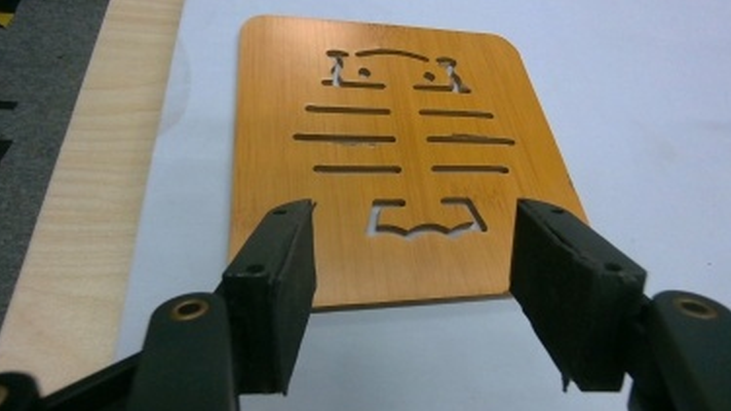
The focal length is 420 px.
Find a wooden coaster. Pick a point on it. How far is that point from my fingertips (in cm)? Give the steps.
Where the fingertips would meet: at (416, 229), depth: about 11.4 cm
Wooden coaster: at (392, 127), depth: about 18.1 cm
Forward = object depth - fingertip depth = 18.1 - 11.4 = 6.7 cm
Right of the fingertips: about -0.4 cm
Down from the fingertips: about -3.9 cm
Straight-line distance = sqrt(forward^2 + right^2 + down^2) = sqrt(6.7^2 + (-0.4)^2 + (-3.9)^2) = 7.8 cm
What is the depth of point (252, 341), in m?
0.070
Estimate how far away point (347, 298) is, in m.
0.140
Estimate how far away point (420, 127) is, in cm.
18.4
